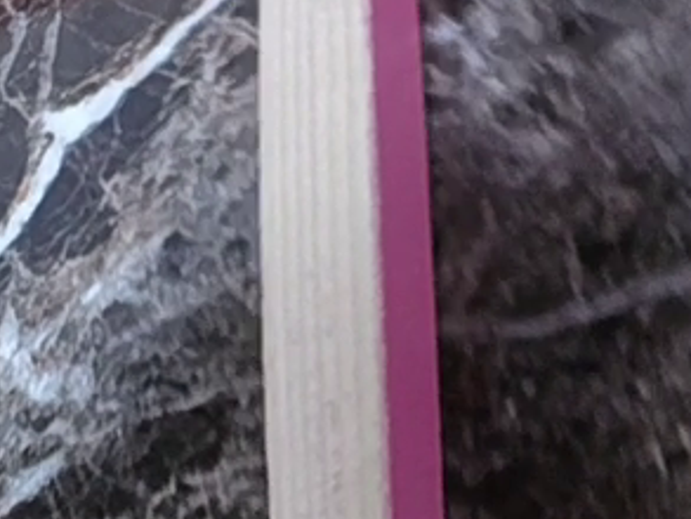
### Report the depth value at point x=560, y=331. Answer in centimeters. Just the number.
9.6

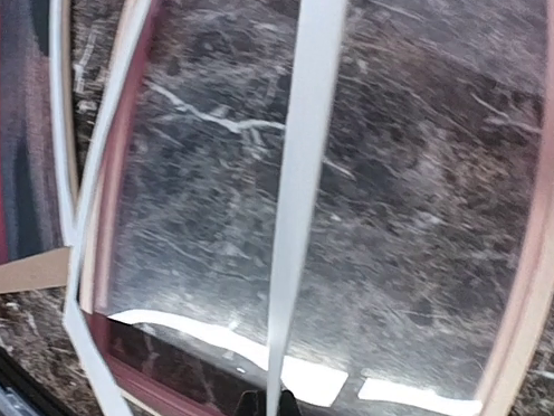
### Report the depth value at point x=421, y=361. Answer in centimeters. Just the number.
21.1

